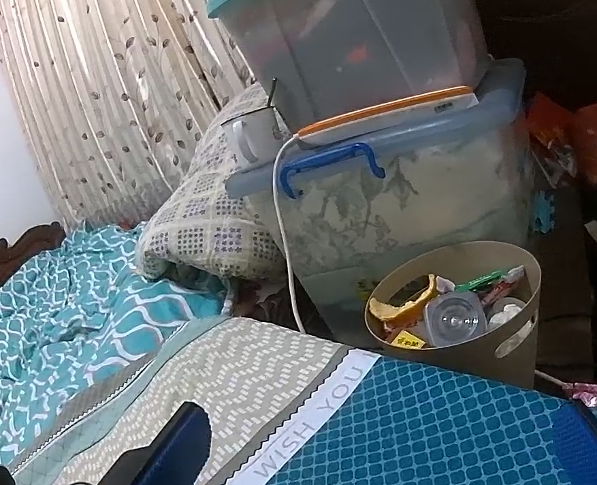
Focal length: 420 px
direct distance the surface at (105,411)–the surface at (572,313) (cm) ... 79
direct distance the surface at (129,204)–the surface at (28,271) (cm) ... 71
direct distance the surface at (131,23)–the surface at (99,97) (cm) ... 40
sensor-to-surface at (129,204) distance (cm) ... 194
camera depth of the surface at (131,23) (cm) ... 143
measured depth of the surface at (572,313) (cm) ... 59
